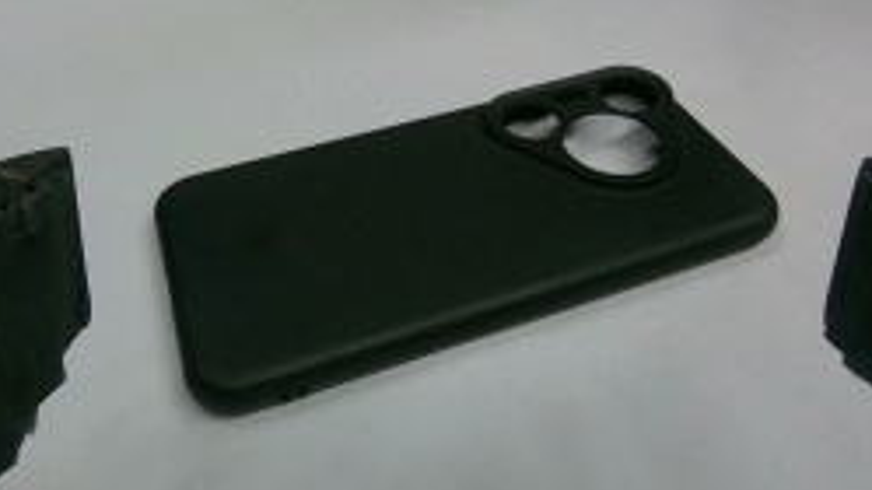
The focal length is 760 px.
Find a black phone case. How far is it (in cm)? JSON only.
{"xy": [362, 250], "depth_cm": 19.5}
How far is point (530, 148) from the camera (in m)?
0.221
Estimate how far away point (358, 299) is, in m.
0.184
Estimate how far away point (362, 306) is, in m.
0.182
